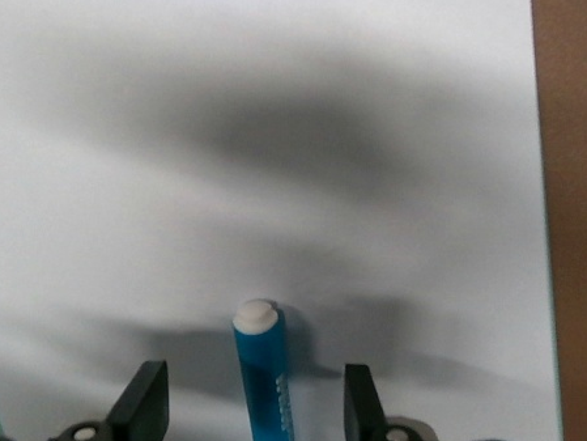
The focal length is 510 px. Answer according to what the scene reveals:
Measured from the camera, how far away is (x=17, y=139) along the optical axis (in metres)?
0.164

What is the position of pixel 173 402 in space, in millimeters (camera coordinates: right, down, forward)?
(-45, 68, 192)

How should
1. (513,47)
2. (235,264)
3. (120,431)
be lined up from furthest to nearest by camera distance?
(235,264) → (513,47) → (120,431)

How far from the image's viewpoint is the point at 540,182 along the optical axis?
15.9cm

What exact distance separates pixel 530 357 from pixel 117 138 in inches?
6.26

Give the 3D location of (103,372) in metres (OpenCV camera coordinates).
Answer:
(-0.071, 0.057, 0.190)

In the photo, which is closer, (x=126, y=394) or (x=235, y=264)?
(x=126, y=394)

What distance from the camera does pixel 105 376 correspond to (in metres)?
0.190

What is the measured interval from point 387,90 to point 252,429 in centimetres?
12.0

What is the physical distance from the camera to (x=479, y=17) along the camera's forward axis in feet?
0.475

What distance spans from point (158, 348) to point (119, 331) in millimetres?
15

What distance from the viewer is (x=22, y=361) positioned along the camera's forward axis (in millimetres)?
191

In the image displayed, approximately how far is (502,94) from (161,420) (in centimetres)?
14.1

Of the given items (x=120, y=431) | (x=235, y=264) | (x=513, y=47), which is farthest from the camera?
(x=235, y=264)

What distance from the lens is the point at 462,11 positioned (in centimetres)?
14.4

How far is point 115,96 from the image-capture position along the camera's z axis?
15.8 cm

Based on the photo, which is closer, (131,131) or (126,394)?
(126,394)

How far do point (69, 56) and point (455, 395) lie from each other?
174 mm

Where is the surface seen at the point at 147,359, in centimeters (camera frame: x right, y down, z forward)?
(-5.4, 5.1, 18.6)

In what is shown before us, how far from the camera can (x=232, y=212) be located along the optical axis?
167mm

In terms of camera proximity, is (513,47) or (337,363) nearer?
(513,47)

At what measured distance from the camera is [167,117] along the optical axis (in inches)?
6.25
